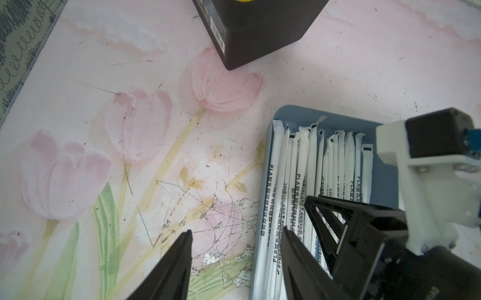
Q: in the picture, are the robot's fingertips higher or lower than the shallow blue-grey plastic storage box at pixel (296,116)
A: lower
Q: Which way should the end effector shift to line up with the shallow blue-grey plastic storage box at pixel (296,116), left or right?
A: right
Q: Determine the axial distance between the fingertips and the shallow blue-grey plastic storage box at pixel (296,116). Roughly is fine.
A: 17 cm
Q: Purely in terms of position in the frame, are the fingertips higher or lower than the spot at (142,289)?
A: higher
